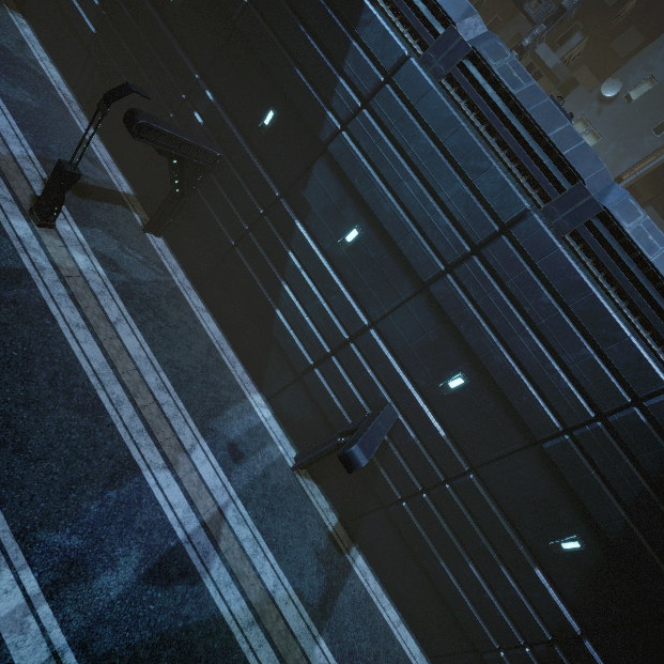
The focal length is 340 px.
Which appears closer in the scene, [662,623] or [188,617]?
[188,617]

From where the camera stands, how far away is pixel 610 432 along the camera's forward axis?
9.83 meters

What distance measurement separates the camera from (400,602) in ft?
44.8

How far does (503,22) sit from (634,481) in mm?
23926

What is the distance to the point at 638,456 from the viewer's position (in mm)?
9454

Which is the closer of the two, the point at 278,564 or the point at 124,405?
the point at 124,405

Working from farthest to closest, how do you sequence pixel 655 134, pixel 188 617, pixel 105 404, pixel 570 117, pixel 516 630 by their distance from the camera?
pixel 655 134, pixel 516 630, pixel 570 117, pixel 105 404, pixel 188 617

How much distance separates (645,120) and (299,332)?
2099 cm

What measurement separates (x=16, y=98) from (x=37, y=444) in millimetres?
14626

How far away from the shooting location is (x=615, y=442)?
31.8ft

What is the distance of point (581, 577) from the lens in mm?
10747

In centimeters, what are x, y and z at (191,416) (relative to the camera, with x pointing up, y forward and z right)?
(-290, 1177, -480)

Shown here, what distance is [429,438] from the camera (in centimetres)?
1189

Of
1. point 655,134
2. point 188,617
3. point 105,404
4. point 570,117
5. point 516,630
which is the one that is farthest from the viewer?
point 655,134

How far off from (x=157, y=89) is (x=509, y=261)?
15.9 m

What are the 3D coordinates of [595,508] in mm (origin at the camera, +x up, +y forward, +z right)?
(-5238, 10103, 7808)

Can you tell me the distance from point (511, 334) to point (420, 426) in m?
4.30

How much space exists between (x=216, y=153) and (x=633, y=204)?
1384 centimetres

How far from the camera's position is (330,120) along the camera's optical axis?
11607 mm

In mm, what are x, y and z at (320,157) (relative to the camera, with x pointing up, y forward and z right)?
(6211, 12190, -419)

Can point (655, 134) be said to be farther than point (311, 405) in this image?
Yes

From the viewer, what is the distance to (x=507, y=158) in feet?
33.0

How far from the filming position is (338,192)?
12.1 metres
